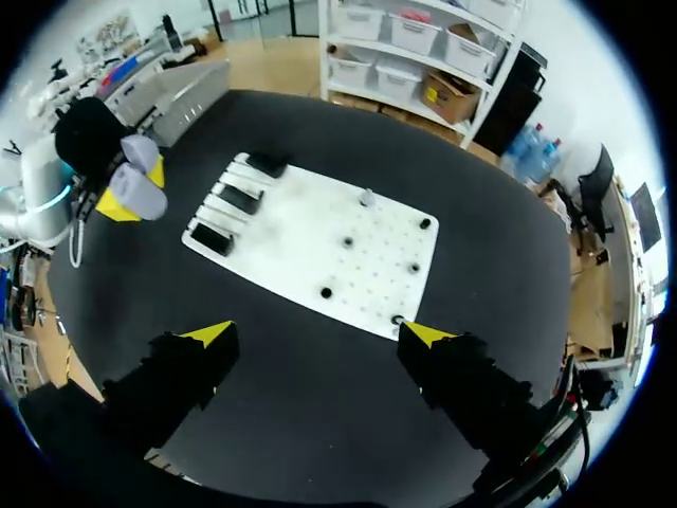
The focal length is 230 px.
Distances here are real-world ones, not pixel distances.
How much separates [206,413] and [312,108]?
1.624 ft

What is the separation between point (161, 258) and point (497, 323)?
0.461 meters

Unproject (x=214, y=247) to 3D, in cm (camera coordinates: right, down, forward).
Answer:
(-12.1, 0.0, 22.4)

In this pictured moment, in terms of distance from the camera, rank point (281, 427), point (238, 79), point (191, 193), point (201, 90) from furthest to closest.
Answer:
point (238, 79), point (201, 90), point (191, 193), point (281, 427)

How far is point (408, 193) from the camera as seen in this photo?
0.281 m

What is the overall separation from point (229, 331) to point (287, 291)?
0.435 feet

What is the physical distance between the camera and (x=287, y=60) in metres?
1.841

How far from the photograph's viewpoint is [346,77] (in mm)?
1275

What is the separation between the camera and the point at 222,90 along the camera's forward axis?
38.0 cm

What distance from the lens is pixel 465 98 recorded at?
98.9 cm

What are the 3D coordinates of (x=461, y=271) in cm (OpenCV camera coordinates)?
(17.1, 3.1, 24.3)

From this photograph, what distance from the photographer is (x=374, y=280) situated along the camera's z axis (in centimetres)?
23.5

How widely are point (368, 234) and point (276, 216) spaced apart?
0.361 ft

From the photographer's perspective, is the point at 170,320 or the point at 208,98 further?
the point at 208,98

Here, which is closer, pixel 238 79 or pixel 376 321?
pixel 376 321

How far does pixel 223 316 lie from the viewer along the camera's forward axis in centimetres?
22.4

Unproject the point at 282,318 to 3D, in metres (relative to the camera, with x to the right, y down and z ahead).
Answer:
(-0.045, 0.075, 0.225)

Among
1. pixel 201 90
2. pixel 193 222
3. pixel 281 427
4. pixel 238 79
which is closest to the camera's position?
pixel 281 427

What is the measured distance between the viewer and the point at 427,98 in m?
1.196

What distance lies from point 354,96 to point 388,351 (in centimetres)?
179.2

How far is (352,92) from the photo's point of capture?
1351 mm

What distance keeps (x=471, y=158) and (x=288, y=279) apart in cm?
36.3

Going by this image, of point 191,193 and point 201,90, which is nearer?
point 191,193
